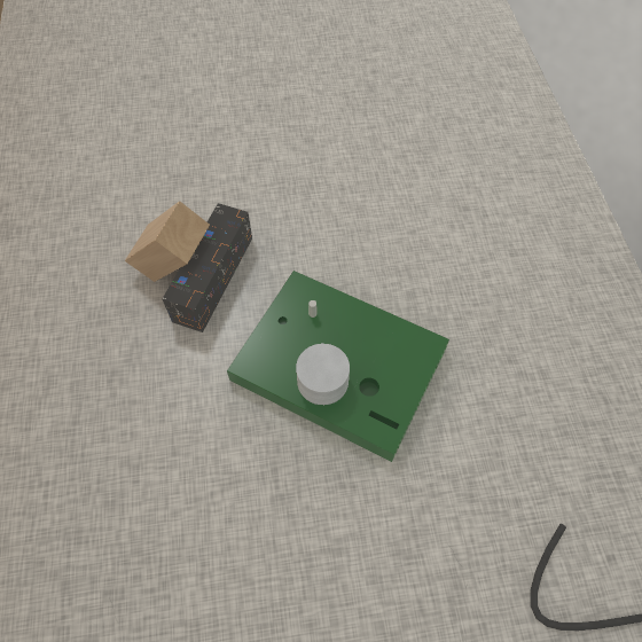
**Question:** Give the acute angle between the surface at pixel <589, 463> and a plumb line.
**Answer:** 90°

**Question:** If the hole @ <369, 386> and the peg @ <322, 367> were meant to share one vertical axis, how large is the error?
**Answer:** 4 cm

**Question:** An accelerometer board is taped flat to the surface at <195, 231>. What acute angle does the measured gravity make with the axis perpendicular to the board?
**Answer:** 41°

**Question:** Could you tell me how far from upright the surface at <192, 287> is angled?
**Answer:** 90°

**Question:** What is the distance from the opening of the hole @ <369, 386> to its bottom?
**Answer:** 1 cm

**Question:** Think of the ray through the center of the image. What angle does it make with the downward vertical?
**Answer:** 30°

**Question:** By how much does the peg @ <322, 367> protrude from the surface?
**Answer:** 3 cm

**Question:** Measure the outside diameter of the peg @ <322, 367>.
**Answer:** 4 cm

